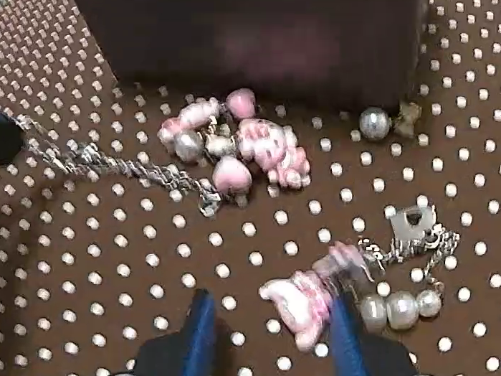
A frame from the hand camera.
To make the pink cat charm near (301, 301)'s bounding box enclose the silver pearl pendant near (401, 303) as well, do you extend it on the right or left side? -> Right.
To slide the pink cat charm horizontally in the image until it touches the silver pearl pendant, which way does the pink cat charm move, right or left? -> Right.
